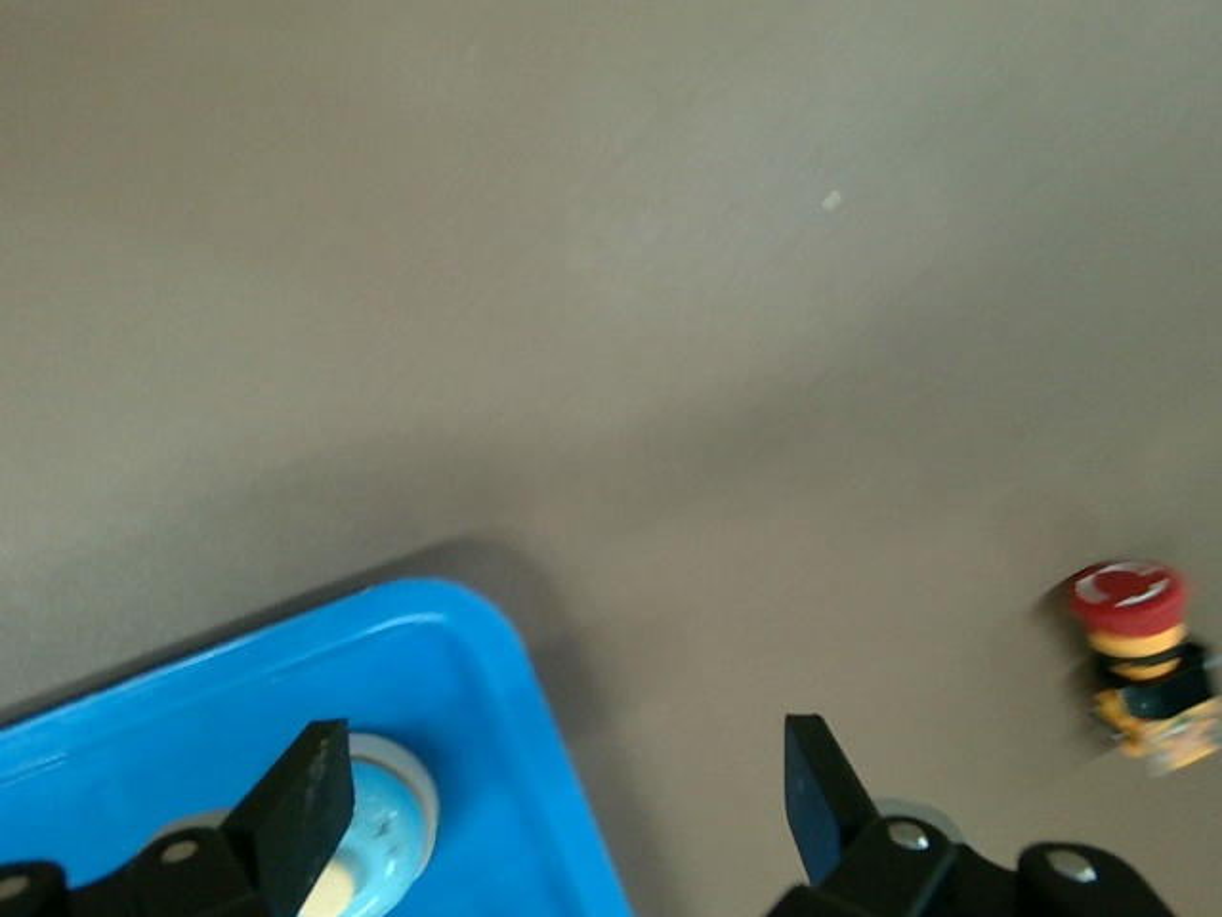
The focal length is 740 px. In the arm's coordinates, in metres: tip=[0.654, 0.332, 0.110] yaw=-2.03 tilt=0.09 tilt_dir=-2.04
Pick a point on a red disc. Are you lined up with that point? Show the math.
Red disc: pixel (1121, 597)
Going straight down, the gripper lands at: (556, 585)
Error right in the picture ≈ 0.215 m
Error up in the picture ≈ -0.009 m
Picture right, in the arm's axes = (cos(yaw), sin(yaw)) = (cos(-2.03), sin(-2.03)) = (-0.443, -0.896)
Picture up, in the arm's axes = (-sin(yaw), cos(yaw)) = (0.896, -0.443)
Move = error right × picture right + error up × picture up = 0.215 × (-0.443, -0.896) + (-0.009) × (0.896, -0.443) = (-0.103, -0.189) m
Goal = tip + move = (0.654, 0.332) + (-0.103, -0.189) = (0.551, 0.143) m
Distance to move = √((-0.103)² + (-0.189)²) = 0.215 m
Lined up (within 0.02 m)? 0.215 ≥ 0.02, so no
